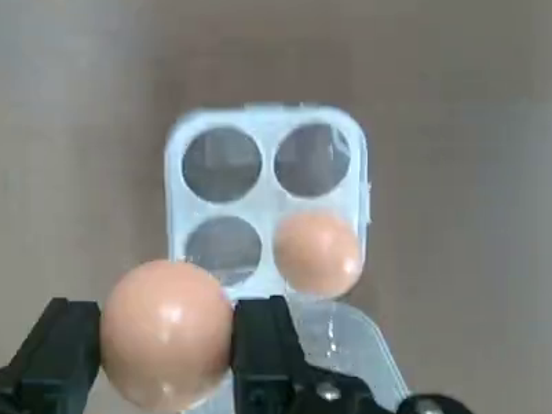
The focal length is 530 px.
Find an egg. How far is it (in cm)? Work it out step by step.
Location: (165, 321)
Edge pixels: (159, 411), (171, 261)
Apparent size = √((171 - 159)² + (411 - 261)²) = 150 px
Actual size ≈ 3.5 cm
Depth = focal length × actual size / apparent size = 530 × 3.5 / 150 = 12.4 cm
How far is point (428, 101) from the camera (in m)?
0.300
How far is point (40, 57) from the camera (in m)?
0.275
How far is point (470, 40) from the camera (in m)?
0.297
